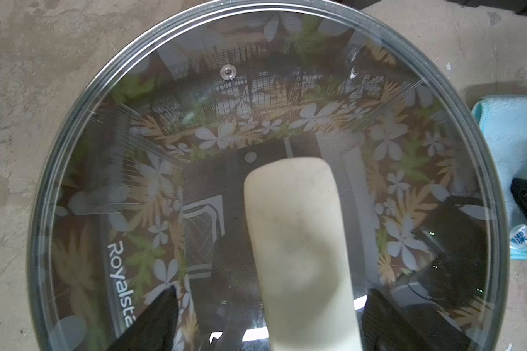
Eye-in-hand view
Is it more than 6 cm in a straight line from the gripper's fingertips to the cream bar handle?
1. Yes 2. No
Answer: 2
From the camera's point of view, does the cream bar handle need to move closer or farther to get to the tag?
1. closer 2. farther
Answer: 2
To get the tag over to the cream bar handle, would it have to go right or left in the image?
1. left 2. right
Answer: 1
